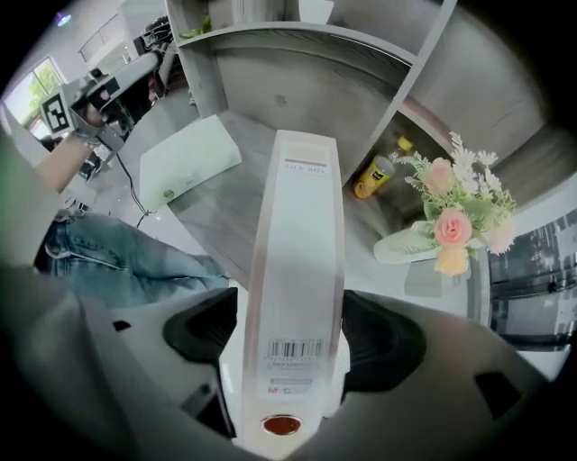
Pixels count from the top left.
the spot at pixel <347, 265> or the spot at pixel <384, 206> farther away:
the spot at pixel <384, 206>
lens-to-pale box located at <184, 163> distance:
314 mm
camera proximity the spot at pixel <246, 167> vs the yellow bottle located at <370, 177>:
the yellow bottle located at <370, 177>
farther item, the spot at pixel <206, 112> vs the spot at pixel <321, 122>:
the spot at pixel <206, 112>
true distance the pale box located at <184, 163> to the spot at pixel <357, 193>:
507 mm
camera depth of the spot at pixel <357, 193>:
363 mm
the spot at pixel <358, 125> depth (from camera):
275 mm
